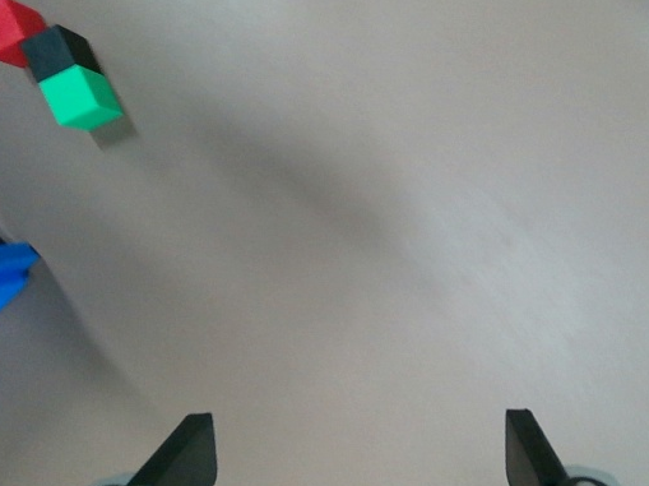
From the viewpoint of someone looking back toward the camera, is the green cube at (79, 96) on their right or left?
right

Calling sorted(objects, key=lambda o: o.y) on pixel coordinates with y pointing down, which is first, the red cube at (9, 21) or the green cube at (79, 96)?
the red cube

